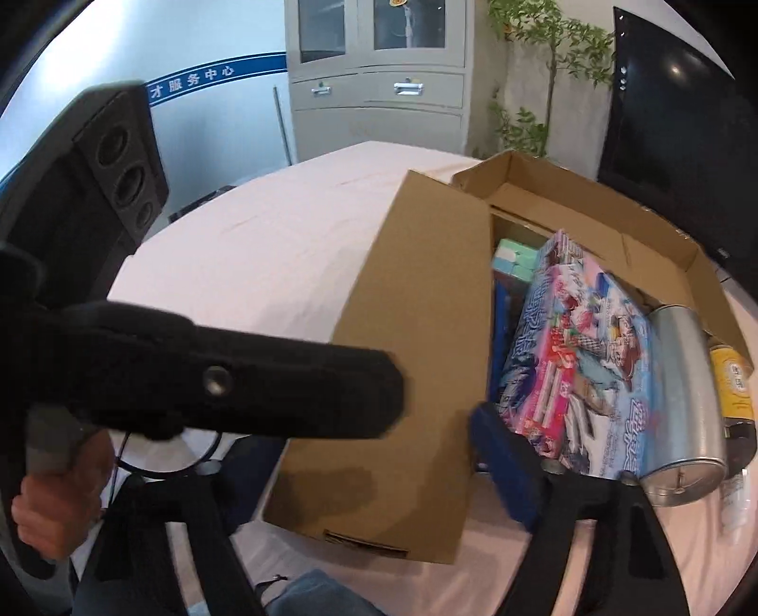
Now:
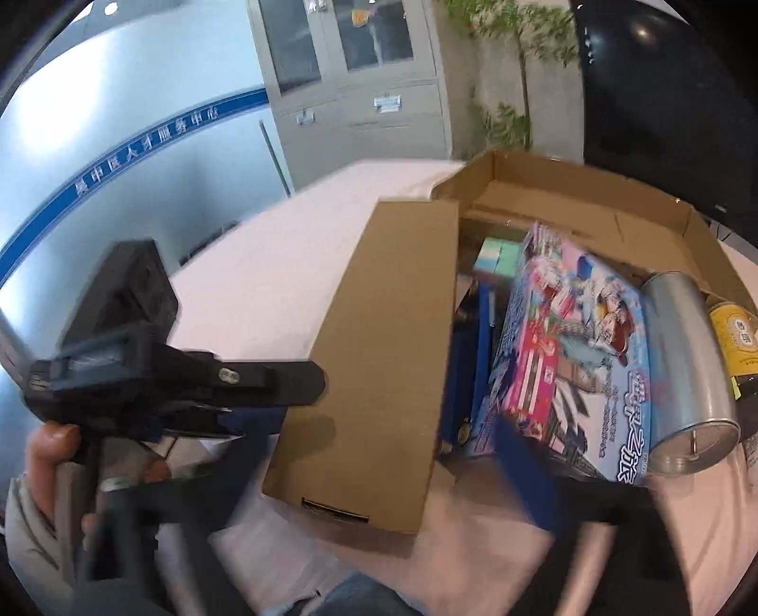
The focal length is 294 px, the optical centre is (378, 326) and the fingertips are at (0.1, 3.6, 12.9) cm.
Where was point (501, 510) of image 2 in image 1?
[501, 528]
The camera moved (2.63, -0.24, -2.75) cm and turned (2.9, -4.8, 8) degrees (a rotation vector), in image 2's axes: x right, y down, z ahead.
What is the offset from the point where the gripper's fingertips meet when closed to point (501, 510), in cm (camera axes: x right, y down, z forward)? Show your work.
In image 1: (501, 528)
Lens distortion: too large to triangulate
Estimated depth ≈ 17.3 cm
Right of the camera ≈ 9.2 cm
Down from the camera ≈ 13.7 cm
Offset = (right, down, depth) - fingertips = (9.2, 13.7, 17.3) - (0.1, 3.6, 12.9) = (9.1, 10.1, 4.4) cm
Between the fingers? no
